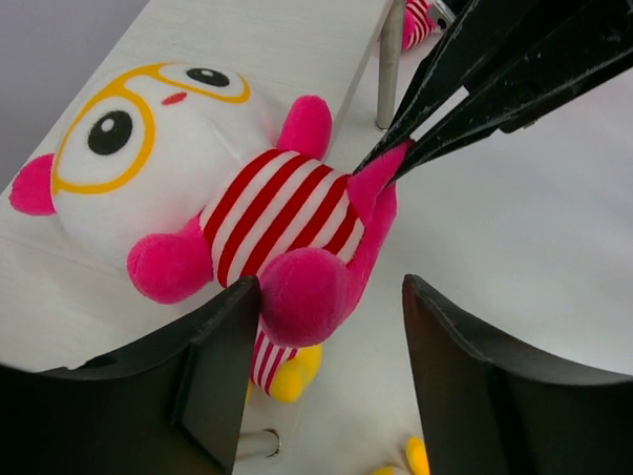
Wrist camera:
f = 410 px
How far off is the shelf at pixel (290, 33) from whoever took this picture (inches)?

approximately 12.5 in

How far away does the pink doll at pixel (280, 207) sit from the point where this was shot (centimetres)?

approximately 18.0 cm

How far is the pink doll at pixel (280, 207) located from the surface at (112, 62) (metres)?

approximately 0.242 m

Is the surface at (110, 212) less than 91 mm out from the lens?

no

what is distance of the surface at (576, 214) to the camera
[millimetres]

approximately 600 mm

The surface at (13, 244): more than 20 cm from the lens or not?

yes

